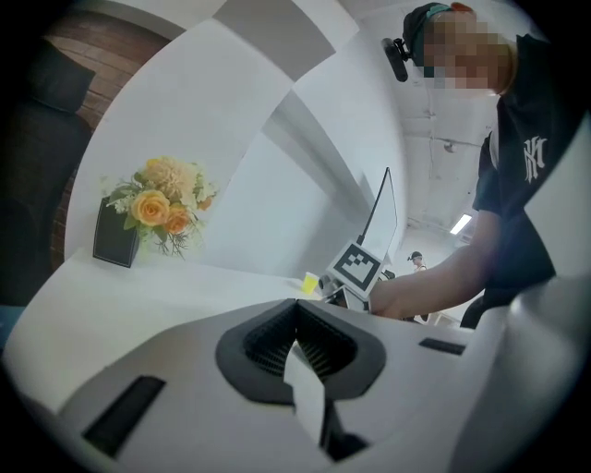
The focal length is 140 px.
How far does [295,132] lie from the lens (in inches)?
25.95

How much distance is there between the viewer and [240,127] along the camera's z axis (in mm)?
340

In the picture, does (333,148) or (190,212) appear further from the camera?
(333,148)

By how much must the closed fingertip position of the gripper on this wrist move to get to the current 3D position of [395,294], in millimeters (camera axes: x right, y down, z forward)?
(129, 30, 46)

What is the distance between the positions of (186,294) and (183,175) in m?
0.237

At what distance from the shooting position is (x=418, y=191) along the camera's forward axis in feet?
8.677

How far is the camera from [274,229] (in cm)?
78.3

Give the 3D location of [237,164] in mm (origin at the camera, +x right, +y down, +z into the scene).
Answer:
(-170, -205, 375)

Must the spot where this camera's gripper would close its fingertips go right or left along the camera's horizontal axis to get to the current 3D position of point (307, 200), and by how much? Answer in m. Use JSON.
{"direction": "right", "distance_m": 0.077}

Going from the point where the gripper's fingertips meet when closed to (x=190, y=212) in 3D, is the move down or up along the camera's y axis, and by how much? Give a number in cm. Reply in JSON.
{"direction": "up", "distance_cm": 8.8}

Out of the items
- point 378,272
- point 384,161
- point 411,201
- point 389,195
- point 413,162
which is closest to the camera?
point 378,272

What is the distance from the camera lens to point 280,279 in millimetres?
613

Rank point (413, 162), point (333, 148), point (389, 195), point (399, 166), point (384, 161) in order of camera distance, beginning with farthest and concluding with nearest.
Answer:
1. point (413, 162)
2. point (399, 166)
3. point (384, 161)
4. point (389, 195)
5. point (333, 148)

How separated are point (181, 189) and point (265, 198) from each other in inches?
21.39

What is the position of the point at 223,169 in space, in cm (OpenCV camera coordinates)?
(-20.4, -18.2, 35.1)

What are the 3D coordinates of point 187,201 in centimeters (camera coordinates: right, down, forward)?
(-15.6, -4.6, 17.2)

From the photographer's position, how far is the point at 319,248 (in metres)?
1.125

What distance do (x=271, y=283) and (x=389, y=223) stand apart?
4.632ft

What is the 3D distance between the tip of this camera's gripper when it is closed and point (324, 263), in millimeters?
1208

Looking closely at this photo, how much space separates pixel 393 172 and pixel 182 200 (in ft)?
7.175

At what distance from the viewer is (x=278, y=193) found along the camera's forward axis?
0.722m

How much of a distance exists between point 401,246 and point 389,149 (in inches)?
165.97

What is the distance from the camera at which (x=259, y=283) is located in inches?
18.72

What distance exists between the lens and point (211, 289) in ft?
0.983

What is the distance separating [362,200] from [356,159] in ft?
1.357

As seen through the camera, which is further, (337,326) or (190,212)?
(190,212)

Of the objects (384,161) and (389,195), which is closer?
(389,195)
